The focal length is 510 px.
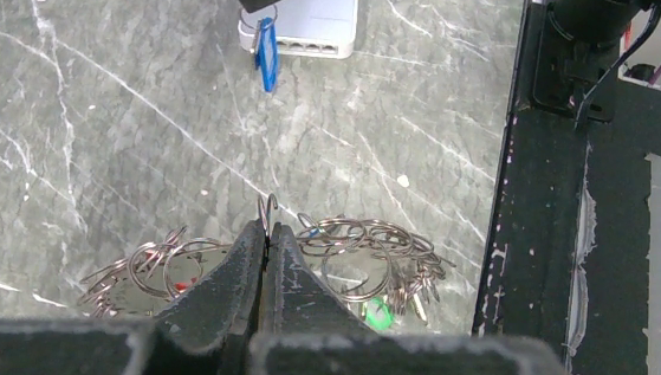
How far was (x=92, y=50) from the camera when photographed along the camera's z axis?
17.74 inches

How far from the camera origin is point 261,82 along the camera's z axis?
0.448 m

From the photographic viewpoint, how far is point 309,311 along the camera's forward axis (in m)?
0.084

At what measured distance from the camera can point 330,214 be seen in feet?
1.332

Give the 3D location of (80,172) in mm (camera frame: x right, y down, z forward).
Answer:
(-206, -13, 406)

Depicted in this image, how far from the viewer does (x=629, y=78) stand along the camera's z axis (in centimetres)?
46.8

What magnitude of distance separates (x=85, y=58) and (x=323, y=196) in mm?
254

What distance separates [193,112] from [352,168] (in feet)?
0.476

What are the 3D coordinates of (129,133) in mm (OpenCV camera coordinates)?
(-171, -46, 421)

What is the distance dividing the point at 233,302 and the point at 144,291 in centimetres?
31.3

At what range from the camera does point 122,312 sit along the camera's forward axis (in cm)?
36.6

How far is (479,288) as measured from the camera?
0.396 m

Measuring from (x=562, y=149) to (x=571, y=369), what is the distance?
0.173 m

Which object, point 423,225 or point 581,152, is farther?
point 581,152

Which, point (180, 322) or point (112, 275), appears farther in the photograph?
point (112, 275)

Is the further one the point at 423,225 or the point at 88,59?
the point at 88,59

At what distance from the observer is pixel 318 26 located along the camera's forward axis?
447 mm
